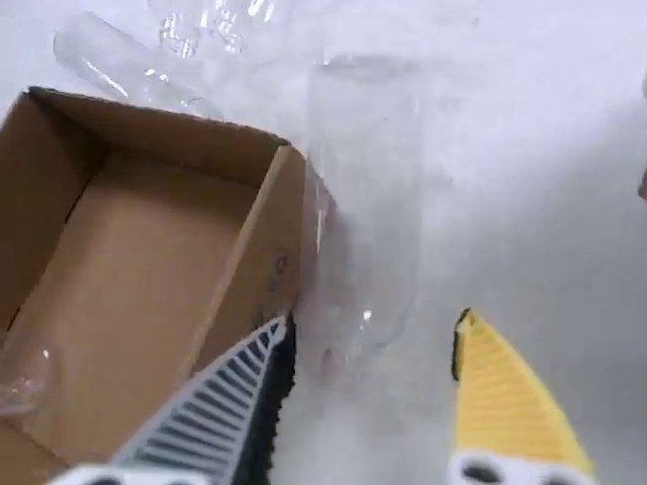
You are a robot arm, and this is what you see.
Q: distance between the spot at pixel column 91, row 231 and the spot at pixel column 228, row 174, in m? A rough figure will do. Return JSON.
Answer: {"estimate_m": 0.08}
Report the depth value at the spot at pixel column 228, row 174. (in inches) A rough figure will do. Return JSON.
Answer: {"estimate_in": 8}
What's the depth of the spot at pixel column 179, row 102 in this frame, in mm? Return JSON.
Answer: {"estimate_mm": 247}
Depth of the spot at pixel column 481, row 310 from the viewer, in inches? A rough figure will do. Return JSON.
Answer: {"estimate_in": 7}
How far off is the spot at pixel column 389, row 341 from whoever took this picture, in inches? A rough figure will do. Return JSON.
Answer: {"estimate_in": 7}
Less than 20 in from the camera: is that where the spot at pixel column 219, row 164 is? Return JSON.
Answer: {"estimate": true}
